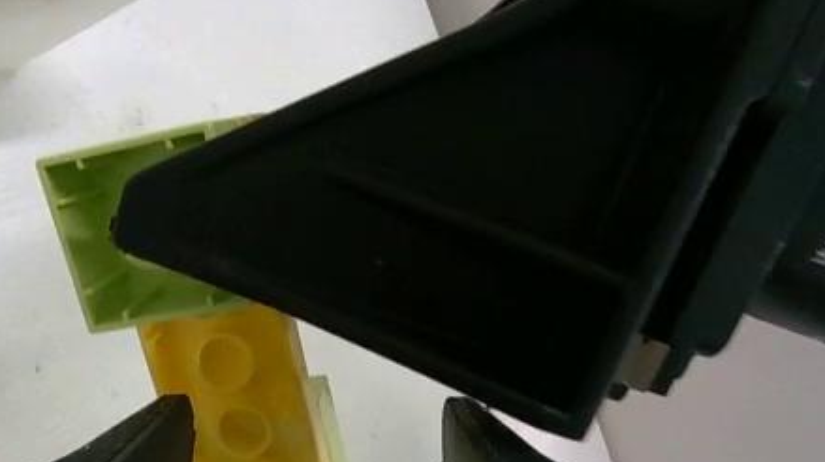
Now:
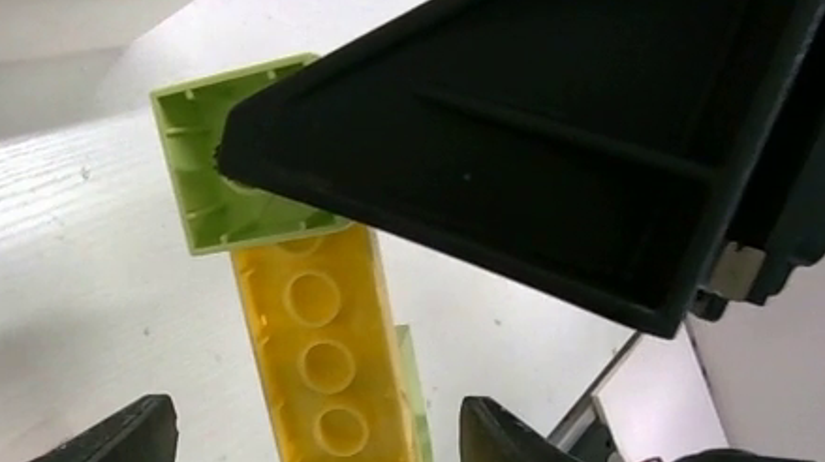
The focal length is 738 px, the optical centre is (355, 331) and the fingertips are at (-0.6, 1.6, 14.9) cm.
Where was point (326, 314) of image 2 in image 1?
[239, 379]
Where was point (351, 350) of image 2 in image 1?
[267, 415]
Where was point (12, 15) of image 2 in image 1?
out of view
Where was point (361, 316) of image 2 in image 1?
[277, 381]
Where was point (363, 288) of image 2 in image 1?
[278, 352]
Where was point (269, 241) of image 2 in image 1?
[175, 315]
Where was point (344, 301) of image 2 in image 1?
[258, 365]
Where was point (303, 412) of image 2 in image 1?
out of view
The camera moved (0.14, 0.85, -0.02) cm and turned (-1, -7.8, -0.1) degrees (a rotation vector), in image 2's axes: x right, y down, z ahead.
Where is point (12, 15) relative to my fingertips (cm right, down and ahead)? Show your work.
In image 1: out of view, so can't triangulate
Depth: about 21.7 cm
Right of the camera: about -10.2 cm
Down from the camera: about -9.4 cm
Offset = (right, down, depth) - fingertips = (-10.2, -9.4, 21.7) - (-0.6, 1.6, 14.9) = (-9.6, -11.0, 6.8) cm
Would closing now pinch that exact spot? no
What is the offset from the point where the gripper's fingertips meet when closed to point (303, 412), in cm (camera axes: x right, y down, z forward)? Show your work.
In image 1: out of view, so can't triangulate
Depth: about 17.0 cm
Right of the camera = (x - centre x) * depth / focal length = (303 - 355) * 17.0 / 738 = -1.2 cm
Down from the camera = (y - centre y) * depth / focal length = (412 - 331) * 17.0 / 738 = 1.9 cm
Offset = (right, down, depth) - fingertips = (-1.2, 1.9, 17.0) - (-0.6, 1.6, 14.9) = (-0.6, 0.3, 2.1) cm
Would closing now pinch that exact spot? maybe
